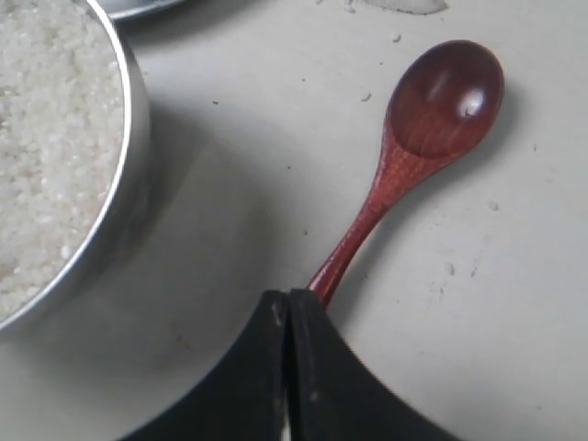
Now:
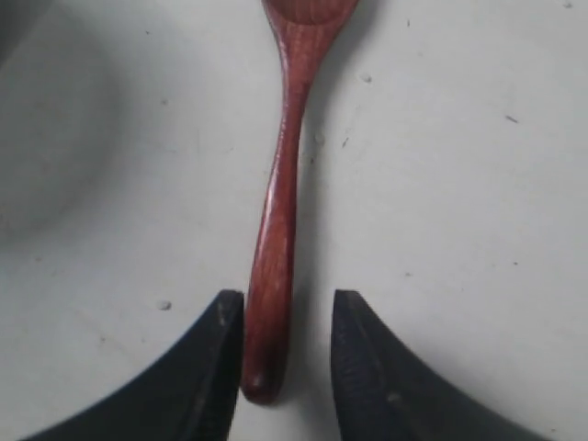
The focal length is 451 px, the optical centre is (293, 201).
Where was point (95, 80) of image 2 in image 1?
[245, 212]
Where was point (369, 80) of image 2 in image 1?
[496, 207]
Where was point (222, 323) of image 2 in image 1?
on the gripper
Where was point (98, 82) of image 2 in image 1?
[248, 213]
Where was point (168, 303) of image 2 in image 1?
hidden
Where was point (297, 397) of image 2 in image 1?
out of view
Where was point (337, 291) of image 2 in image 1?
on the gripper
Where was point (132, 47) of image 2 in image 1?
[275, 180]
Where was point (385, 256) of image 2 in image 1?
[513, 389]
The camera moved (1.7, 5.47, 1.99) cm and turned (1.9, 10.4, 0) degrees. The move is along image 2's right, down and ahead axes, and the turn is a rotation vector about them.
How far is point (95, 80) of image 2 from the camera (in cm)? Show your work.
In image 1: (245, 212)
Lens distortion: small
Corrected for the turn = (245, 212) rotated by (-1.9, -10.4, 0) degrees = (159, 228)
Shift in y = 228 - 80 = 148 px
Pixels from centre = 228 - 201 = 27 px
Depth = (focal length · move down - pixels from centre · move ahead) / shift = (451 · 5.47 - 27 · 1.99) / 148 = (2466.97 - 53.73) / 148 = 2413.24 / 148 = 16.3 cm
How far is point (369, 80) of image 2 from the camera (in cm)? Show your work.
In image 1: (496, 207)
Lens distortion: small
Corrected for the turn = (496, 207) rotated by (-1.9, -10.4, 0) degrees = (404, 221)
Shift in y = 221 - 80 = 141 px
Pixels from centre = 221 - 201 = 20 px
Depth = (focal length · move down - pixels from centre · move ahead) / shift = (451 · 5.47 - 20 · 1.99) / 141 = (2466.97 - 39.8) / 141 = 2427.17 / 141 = 17.2 cm
